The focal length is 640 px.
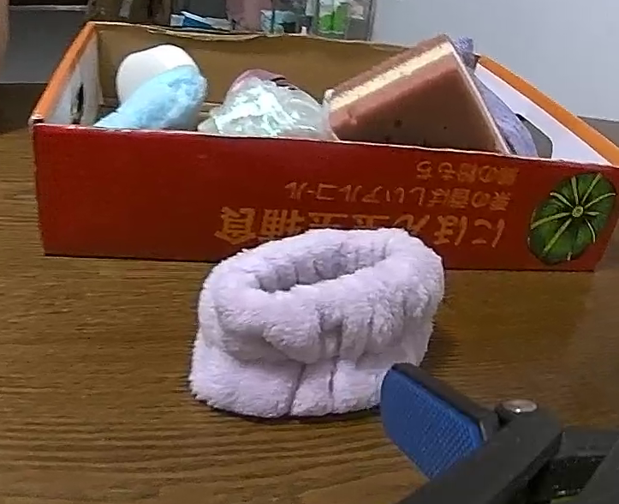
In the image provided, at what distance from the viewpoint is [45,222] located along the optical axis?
0.934 ft

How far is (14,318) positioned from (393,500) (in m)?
0.171

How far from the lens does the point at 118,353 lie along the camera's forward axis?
0.248 metres

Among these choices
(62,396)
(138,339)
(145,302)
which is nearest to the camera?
(62,396)

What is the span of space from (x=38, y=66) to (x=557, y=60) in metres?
2.649

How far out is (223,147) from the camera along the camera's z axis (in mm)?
276

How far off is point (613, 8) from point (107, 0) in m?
3.495

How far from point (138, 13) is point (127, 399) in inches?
158.93

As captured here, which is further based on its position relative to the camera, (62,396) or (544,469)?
(62,396)

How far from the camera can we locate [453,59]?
281 mm

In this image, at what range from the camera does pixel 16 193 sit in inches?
13.51

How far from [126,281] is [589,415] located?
22.0 centimetres

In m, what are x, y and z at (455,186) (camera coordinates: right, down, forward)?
(0.073, -0.031, 0.313)

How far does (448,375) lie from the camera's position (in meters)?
0.271

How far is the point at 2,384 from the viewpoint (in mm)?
219

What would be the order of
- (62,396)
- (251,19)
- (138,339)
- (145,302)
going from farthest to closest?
(251,19), (145,302), (138,339), (62,396)

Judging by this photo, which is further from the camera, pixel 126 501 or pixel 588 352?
pixel 588 352

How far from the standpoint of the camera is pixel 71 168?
27.0cm

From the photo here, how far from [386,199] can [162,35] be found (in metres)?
0.249

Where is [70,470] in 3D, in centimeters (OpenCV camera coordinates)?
(-7.7, 7.4, 19.4)

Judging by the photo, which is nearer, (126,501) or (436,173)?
(126,501)

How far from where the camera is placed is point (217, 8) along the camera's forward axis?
9.157 ft

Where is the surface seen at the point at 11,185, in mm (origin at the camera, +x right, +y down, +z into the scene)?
(-176, -39, 350)
